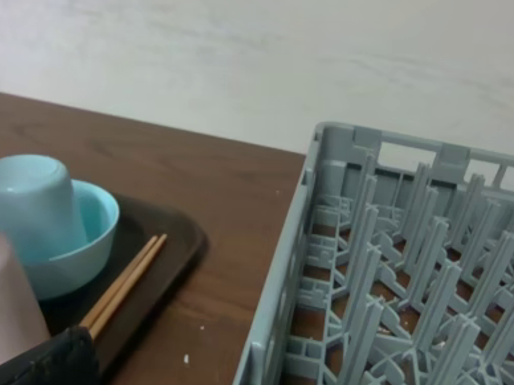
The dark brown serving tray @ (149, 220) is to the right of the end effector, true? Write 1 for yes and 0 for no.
0

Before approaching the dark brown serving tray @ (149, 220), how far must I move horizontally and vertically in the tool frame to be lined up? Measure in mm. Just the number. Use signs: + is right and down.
[-146, 111]

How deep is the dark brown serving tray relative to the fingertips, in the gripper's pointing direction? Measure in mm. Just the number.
294

